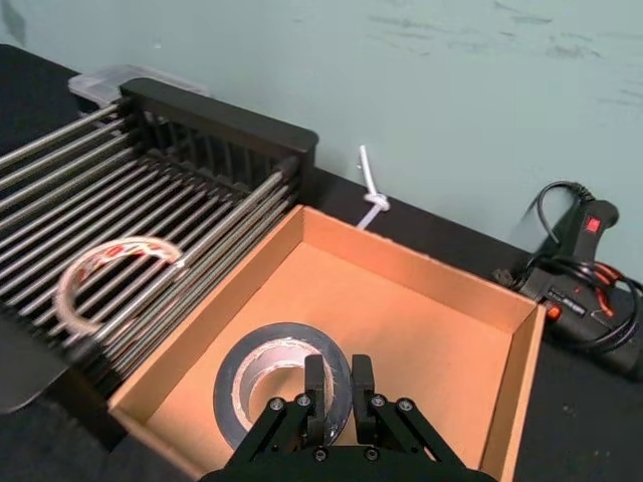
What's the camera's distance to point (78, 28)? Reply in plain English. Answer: Relative to the camera, point (78, 28) sits at a depth of 54.6 cm.
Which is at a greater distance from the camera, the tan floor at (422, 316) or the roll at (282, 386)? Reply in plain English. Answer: Ranking the tan floor at (422, 316) and the roll at (282, 386) by depth, the farther comes out as the tan floor.
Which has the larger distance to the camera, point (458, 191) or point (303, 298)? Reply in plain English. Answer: For point (458, 191) versus point (303, 298), the deeper object is point (458, 191).
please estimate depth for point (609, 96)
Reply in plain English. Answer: Relative to the camera, point (609, 96) sits at a depth of 26.5 cm.
